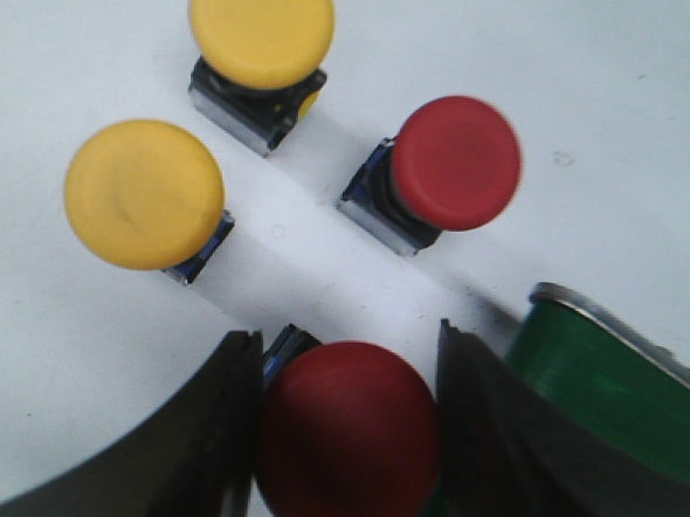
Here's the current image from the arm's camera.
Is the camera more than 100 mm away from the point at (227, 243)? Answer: Yes.
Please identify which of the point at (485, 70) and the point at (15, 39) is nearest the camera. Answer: point at (15, 39)
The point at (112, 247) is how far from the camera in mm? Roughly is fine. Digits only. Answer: 142
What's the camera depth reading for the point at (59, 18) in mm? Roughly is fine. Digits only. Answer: 212
